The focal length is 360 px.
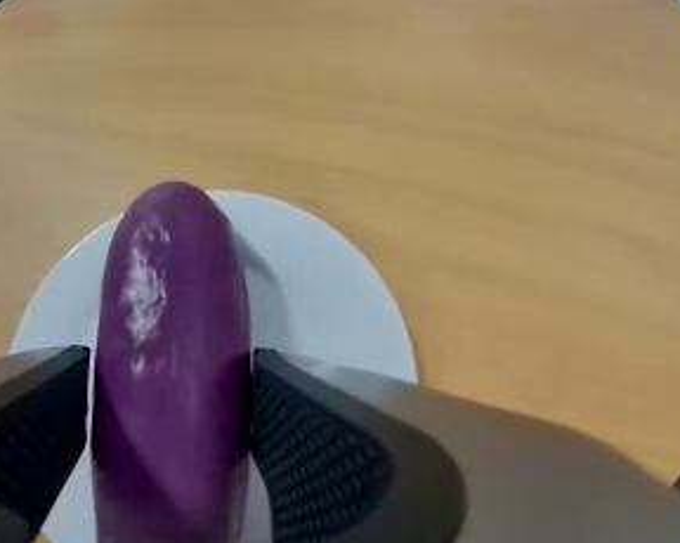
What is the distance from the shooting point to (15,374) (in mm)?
56

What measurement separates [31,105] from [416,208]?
0.29 meters

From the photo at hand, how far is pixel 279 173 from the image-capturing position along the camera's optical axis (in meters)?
0.17

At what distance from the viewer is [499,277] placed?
6.19 inches

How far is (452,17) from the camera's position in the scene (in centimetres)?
23.4

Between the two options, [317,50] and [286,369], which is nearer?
[286,369]

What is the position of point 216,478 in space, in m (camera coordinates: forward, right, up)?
(0.086, -0.026, -0.054)

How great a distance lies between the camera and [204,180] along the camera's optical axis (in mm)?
168

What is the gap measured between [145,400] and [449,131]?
18.2cm

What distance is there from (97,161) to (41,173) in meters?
0.04

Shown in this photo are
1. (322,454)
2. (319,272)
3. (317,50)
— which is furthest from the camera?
(317,50)

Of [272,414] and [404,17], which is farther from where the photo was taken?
[404,17]

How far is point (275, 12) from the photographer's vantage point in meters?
0.24

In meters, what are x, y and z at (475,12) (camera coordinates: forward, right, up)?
(0.238, 0.117, 0.177)

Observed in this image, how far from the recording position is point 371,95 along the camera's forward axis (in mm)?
197

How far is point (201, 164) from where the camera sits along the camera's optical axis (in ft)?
0.57

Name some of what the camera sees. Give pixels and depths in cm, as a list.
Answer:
- white plate (343, 286): 14.5 cm
- round wooden table (459, 50): 21.7 cm
- purple eggplant (171, 383): 8.4 cm
